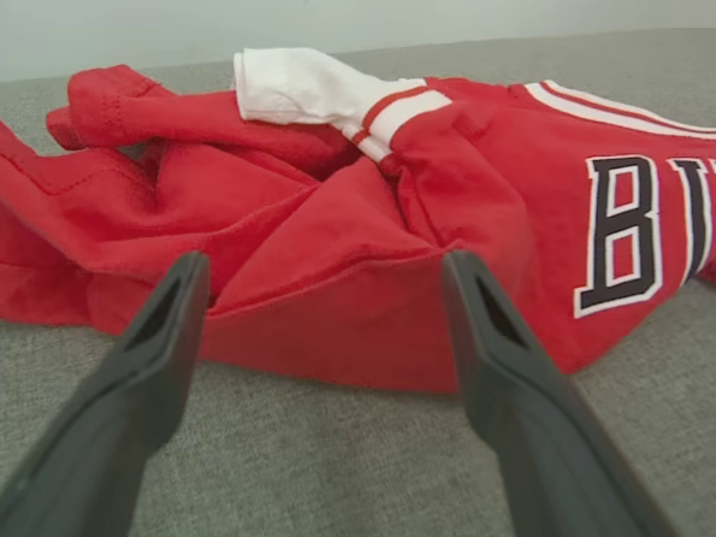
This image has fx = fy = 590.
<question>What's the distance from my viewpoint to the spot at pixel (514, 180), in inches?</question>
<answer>7.7</answer>
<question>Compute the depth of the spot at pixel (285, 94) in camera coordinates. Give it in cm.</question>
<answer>19.4</answer>
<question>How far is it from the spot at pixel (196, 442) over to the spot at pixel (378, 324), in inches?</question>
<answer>2.1</answer>
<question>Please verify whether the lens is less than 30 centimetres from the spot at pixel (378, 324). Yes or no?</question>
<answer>Yes</answer>
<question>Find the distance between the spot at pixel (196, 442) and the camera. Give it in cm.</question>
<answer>14.9</answer>
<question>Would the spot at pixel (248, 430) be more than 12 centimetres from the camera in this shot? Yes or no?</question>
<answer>Yes</answer>
